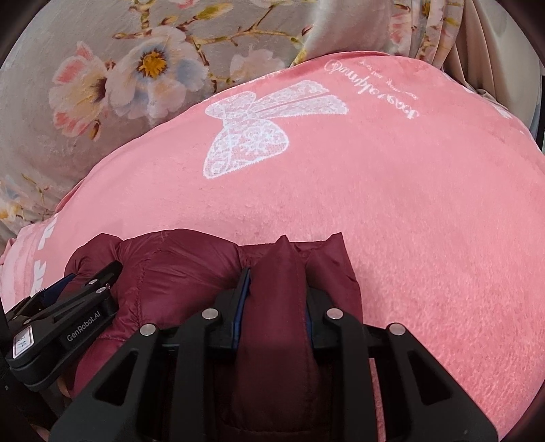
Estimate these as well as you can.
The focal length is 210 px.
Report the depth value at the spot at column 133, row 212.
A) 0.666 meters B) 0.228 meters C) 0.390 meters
B)

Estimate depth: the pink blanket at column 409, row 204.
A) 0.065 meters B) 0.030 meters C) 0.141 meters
C)

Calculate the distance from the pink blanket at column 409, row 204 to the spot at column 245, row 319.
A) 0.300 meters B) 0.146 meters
B)

